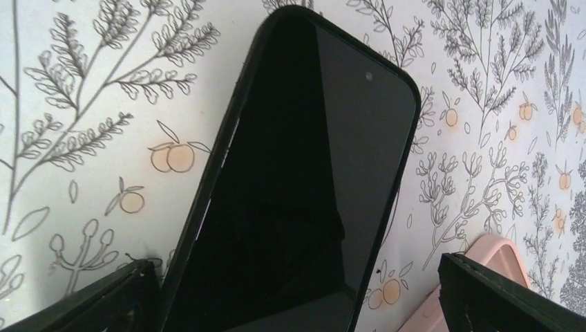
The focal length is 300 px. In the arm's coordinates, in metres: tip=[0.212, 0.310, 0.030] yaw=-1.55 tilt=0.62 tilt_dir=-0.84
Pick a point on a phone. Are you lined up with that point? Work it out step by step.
Phone: at (273, 262)
Spot straight below the gripper: (286, 263)
Offset right in the image ≈ -0.005 m
Offset up in the image ≈ 0.001 m
Image right, in the arm's axes = (cos(yaw), sin(yaw)) = (cos(-1.55), sin(-1.55)) = (0.021, -1.000)
Image up, in the arm's axes = (-sin(yaw), cos(yaw)) = (1.000, 0.021)
Move = offset right · image right + offset up · image up = -0.005 · (0.021, -1.000) + 0.001 · (1.000, 0.021) = (0.001, 0.005) m
Target = tip + move = (0.212, 0.310) + (0.001, 0.005) = (0.213, 0.315) m
Length of the move = √(0.001² + 0.005²) = 0.005 m
Lined up (within 0.02 m)? 0.005 < 0.02, so yes
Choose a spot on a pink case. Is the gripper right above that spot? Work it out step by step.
Pink case: at (493, 252)
Spot straight below the gripper: (286, 263)
Offset right in the image ≈ 0.128 m
Offset up in the image ≈ -0.018 m (measured in the arm's xy plane; from this camera angle, the point appears above the landing spot)
Image right, in the arm's axes = (cos(yaw), sin(yaw)) = (cos(-1.55), sin(-1.55)) = (0.021, -1.000)
Image up, in the arm's axes = (-sin(yaw), cos(yaw)) = (1.000, 0.021)
Move = offset right · image right + offset up · image up = 0.128 · (0.021, -1.000) + (-0.018) · (1.000, 0.021) = (-0.015, -0.128) m
Target = tip + move = (0.212, 0.310) + (-0.015, -0.128) = (0.197, 0.182) m
Length of the move = √((-0.015)² + (-0.128)²) = 0.129 m
Lined up (within 0.02 m)? 0.129 ≥ 0.02, so no
